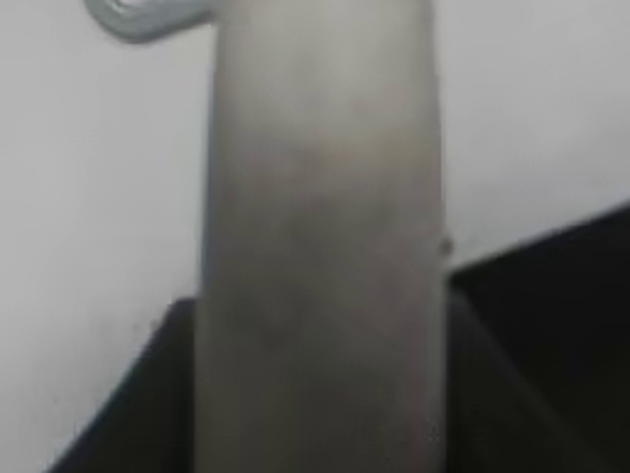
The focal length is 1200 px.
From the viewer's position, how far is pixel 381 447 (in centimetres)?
7.7

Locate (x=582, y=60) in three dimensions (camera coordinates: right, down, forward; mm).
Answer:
(71, -47, 314)

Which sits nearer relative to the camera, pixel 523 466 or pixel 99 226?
pixel 523 466

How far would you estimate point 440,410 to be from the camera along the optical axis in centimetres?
9.3

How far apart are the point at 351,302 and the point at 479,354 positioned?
3.3 cm

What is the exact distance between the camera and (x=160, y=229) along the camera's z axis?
323mm

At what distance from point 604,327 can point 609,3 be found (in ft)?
0.280

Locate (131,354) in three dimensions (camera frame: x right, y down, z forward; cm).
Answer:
(-4.9, 3.1, 32.9)

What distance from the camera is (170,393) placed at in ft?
0.322

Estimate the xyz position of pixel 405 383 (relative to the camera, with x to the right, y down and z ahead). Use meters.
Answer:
(0.006, 0.009, 0.078)

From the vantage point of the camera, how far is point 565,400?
29.2 cm

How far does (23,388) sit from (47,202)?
0.168 ft

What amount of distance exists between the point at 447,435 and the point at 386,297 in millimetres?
22

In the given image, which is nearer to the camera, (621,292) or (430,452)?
(430,452)

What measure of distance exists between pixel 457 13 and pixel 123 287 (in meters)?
0.115

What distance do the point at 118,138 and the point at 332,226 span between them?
25.3cm

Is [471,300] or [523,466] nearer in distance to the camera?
[523,466]

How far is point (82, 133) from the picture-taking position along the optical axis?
31.9cm

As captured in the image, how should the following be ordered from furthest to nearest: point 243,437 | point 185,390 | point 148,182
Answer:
point 148,182 > point 185,390 > point 243,437

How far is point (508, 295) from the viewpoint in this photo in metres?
0.322

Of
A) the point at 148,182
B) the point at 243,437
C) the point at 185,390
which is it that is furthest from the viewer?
the point at 148,182

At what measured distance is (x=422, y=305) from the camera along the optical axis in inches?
3.08

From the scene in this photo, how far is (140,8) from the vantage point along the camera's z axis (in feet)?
1.007
